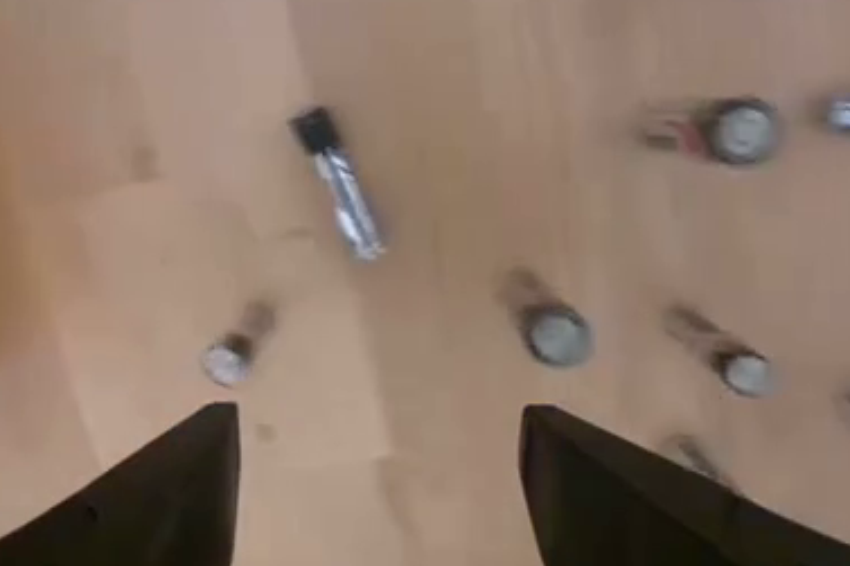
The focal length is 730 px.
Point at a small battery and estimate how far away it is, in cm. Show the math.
Location: (736, 364)
Edge pixels: (666, 317), (770, 389)
Size in the image = sqrt((770 - 666)^2 + (389 - 317)^2) = 126 px
Actual size: about 3.4 cm
Depth = focal length * actual size / size in the image = 730 * 3.4 / 126 = 19.7 cm
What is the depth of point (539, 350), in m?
0.165
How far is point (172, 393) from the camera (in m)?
0.224
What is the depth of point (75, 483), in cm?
23.4
